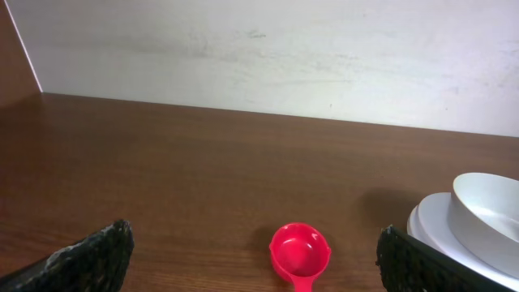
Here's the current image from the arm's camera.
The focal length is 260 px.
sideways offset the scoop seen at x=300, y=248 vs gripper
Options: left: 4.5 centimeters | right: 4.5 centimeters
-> right: 4.5 centimeters
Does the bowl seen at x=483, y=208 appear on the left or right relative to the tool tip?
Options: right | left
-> right
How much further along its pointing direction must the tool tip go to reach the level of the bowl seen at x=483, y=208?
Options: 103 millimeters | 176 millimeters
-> 176 millimeters
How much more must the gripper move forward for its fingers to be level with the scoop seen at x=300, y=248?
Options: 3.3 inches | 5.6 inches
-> 5.6 inches
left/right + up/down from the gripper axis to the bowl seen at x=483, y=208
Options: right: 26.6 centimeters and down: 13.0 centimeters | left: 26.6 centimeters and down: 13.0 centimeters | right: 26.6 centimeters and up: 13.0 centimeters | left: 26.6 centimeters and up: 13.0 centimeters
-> right: 26.6 centimeters and down: 13.0 centimeters
